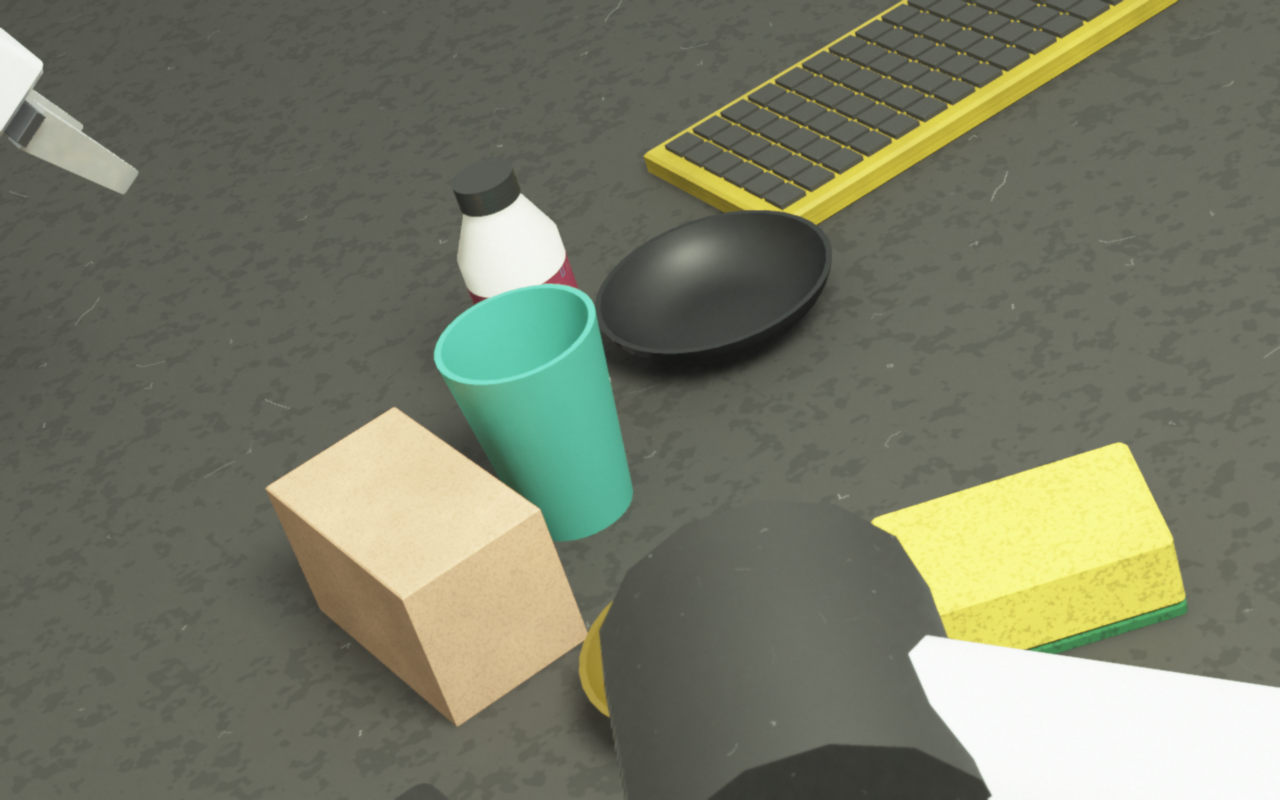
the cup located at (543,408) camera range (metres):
1.2
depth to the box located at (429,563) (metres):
1.1
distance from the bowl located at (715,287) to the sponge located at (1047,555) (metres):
0.3
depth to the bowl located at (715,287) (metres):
1.4
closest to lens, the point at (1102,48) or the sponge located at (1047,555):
sponge located at (1047,555)
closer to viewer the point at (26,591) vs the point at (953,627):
point at (953,627)
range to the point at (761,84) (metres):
1.6
